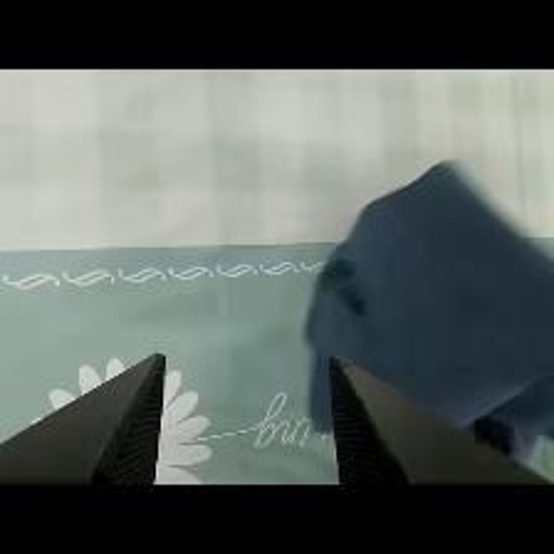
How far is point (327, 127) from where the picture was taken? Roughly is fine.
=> Measured from the camera, point (327, 127) is 18 inches away.
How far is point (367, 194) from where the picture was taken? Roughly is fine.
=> Measured from the camera, point (367, 194) is 19 inches away.
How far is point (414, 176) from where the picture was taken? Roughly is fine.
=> Measured from the camera, point (414, 176) is 20 inches away.
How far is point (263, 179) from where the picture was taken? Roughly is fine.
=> Measured from the camera, point (263, 179) is 17 inches away.
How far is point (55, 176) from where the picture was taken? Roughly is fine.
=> Measured from the camera, point (55, 176) is 15 inches away.
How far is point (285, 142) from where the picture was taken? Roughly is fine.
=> Measured from the camera, point (285, 142) is 18 inches away.
